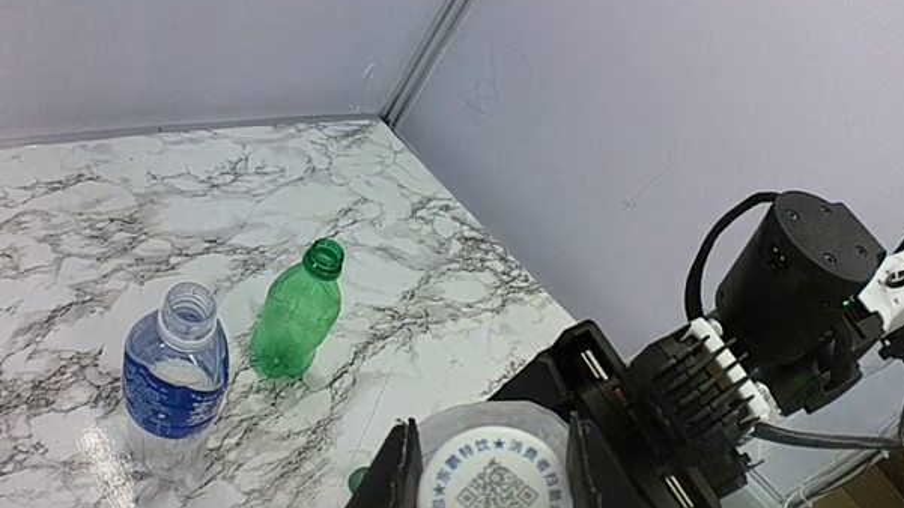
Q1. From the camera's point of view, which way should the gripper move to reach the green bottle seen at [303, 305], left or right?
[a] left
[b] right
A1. [a] left

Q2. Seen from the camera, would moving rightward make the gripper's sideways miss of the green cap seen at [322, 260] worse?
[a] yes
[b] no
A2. [a] yes

